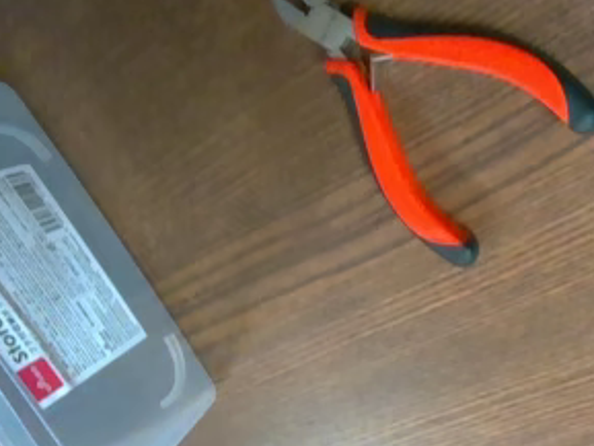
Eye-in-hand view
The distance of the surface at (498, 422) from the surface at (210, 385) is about 13.1 cm.
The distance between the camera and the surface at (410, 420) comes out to 26.7 cm.
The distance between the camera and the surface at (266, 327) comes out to 28.5 cm.
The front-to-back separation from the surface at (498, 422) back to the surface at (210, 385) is 5.8 cm.
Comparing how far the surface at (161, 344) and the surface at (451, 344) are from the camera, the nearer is the surface at (451, 344).
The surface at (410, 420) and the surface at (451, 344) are 4.1 cm apart.
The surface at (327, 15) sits 22.3 cm from the camera.
